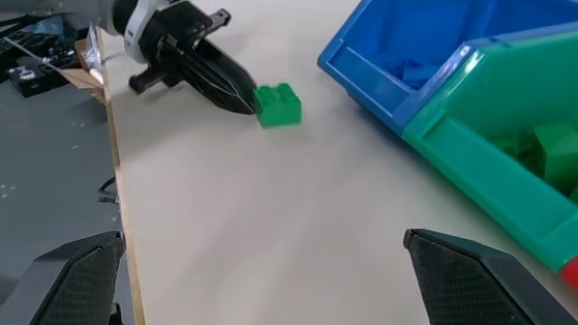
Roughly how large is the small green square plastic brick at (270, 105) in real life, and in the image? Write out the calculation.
Actual size ≈ 3.6 cm
Edges: (255, 107), (300, 102)
Apparent size = √((300 − 255)² + (107 − 102)²) = 45 px
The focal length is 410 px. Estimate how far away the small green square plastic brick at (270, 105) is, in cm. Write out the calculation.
Distance = focal length × actual size ÷ apparent size = 410 × 3.6 ÷ 45 = 32.8 cm
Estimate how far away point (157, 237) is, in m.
0.244
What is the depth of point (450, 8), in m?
0.348
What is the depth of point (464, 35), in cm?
36.9
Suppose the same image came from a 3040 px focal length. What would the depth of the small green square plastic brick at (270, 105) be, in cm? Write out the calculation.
Distance = focal length × actual size ÷ apparent size = 3040 × 3.6 ÷ 45 = 243.2 cm
